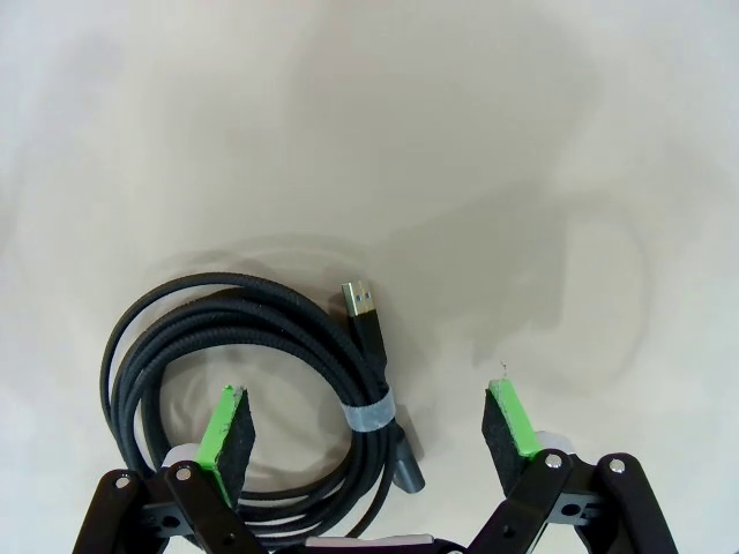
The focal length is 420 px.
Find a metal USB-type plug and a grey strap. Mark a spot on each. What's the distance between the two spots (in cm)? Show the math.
Metal USB-type plug: pixel (359, 300), depth ~ 15.4 cm
Grey strap: pixel (372, 411), depth ~ 14.8 cm
Offset in the image plane ~ 4.1 cm
Depth offset = 15.4 - 14.8 = 0.6 cm
Distance = sqrt(offset in the image plane**2 + depth offset**2) = sqrt(4.1**2 + 0.6**2) = 4.1 cm
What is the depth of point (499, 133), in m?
0.15
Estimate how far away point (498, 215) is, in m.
0.16
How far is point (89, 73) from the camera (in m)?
0.14
